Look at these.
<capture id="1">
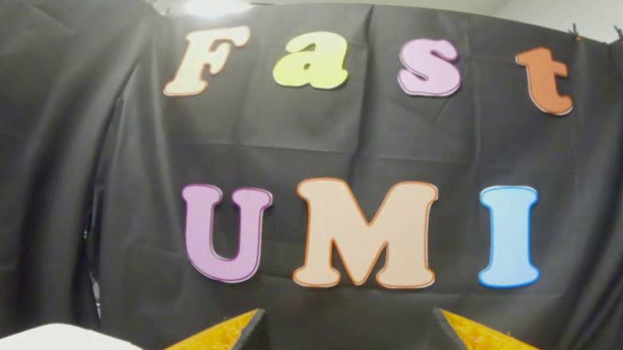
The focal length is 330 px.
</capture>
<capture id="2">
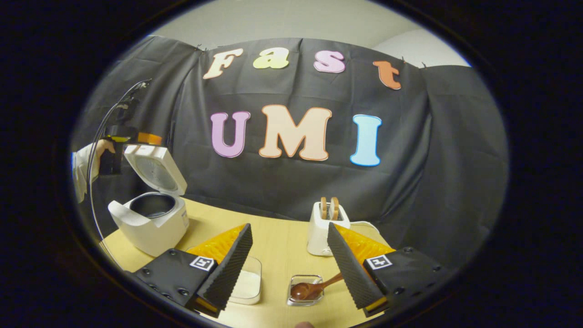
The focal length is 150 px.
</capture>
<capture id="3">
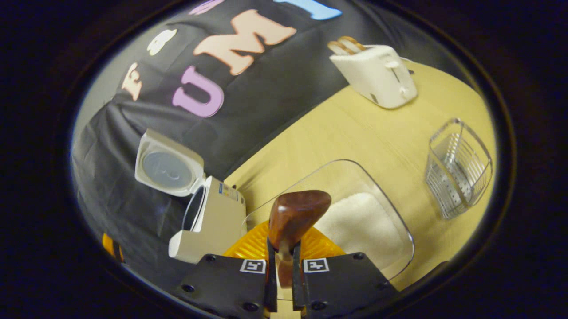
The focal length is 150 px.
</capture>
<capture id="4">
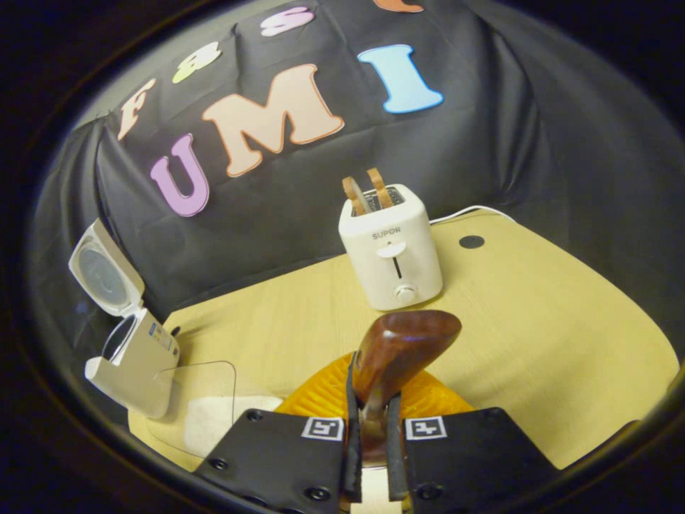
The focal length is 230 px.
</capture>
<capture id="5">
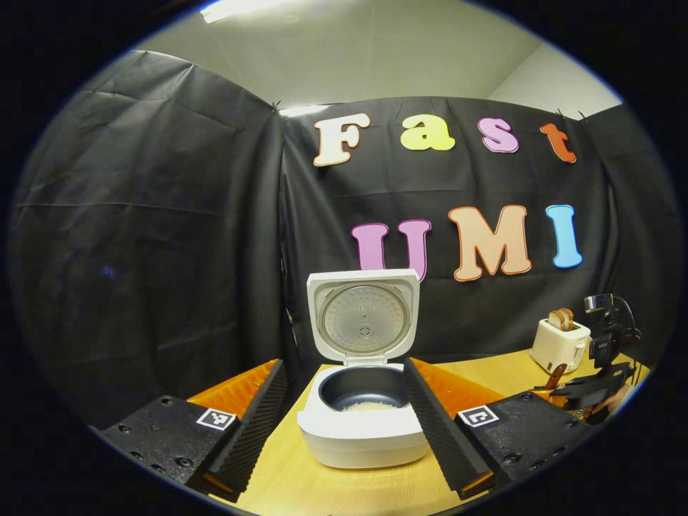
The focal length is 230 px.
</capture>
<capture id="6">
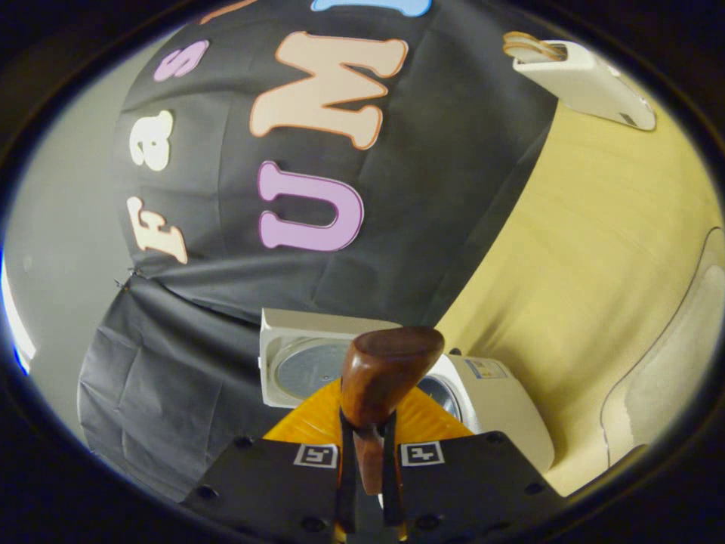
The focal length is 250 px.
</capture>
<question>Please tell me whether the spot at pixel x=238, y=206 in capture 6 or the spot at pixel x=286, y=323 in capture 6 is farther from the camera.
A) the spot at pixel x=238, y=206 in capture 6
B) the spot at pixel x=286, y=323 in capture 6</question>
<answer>A) the spot at pixel x=238, y=206 in capture 6</answer>
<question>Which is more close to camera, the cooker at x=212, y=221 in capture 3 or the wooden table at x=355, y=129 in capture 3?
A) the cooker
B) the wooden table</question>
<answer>A) the cooker</answer>
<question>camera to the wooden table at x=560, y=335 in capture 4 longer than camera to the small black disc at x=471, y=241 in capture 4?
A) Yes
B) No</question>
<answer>B) No</answer>
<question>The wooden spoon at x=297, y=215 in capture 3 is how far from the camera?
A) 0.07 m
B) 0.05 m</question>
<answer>A) 0.07 m</answer>
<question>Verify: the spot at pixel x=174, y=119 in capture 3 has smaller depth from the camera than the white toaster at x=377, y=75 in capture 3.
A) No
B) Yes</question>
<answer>A) No</answer>
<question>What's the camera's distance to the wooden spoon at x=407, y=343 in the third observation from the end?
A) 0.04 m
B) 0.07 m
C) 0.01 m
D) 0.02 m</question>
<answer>B) 0.07 m</answer>
